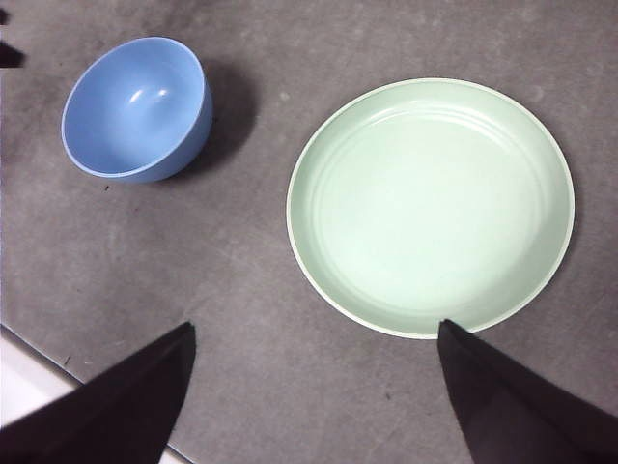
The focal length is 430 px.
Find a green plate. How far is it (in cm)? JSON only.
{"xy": [432, 198], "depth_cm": 33.6}
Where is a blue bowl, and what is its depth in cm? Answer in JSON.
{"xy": [138, 115], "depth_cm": 42.1}
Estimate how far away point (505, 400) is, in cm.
8.6
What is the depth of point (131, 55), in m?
0.398
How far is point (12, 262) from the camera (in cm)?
41.3
